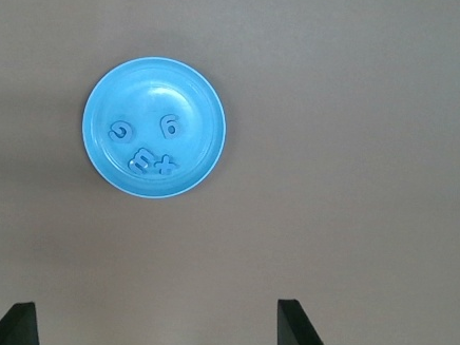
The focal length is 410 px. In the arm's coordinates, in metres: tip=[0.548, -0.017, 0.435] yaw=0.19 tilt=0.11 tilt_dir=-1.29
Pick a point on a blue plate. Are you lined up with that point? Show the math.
Blue plate: pixel (154, 120)
Going straight down, the gripper lands at: (169, 133)
Offset right in the image ≈ -0.021 m
Offset up in the image ≈ 0.017 m
Image right, in the arm's axes = (cos(yaw), sin(yaw)) = (cos(0.19), sin(0.19)) = (0.982, 0.189)
Image up, in the arm's axes = (-sin(yaw), cos(yaw)) = (-0.189, 0.982)
Move = offset right * image right + offset up * image up = -0.021 * (0.982, 0.189) + 0.017 * (-0.189, 0.982) = (-0.024, 0.013) m
New position = tip + move = (0.548, -0.017) + (-0.024, 0.013) = (0.524, -0.004) m
Length of the move = sqrt((-0.024)^2 + 0.013^2) = 0.027 m
Lined up (within 0.02 m)? 0.027 >= 0.02, so no
